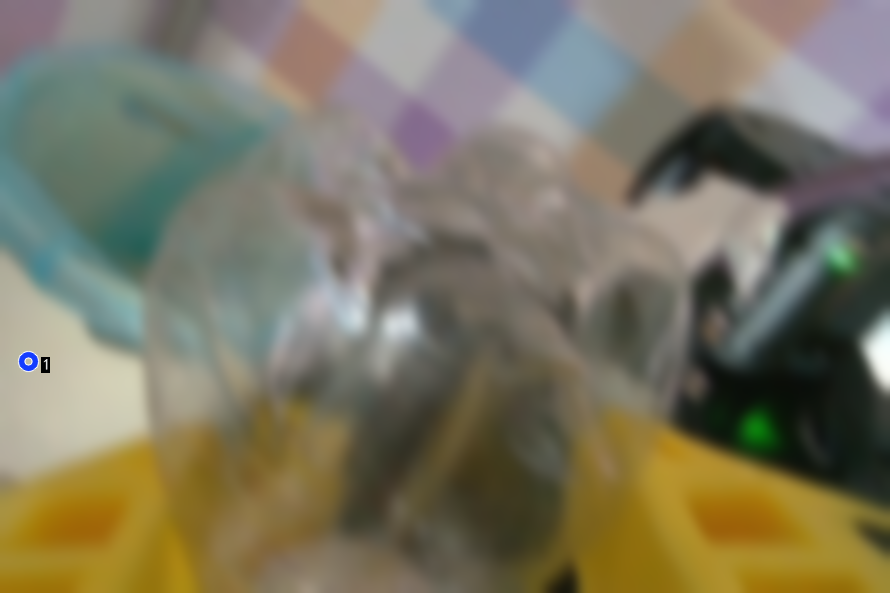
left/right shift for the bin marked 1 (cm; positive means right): -23
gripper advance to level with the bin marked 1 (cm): 26
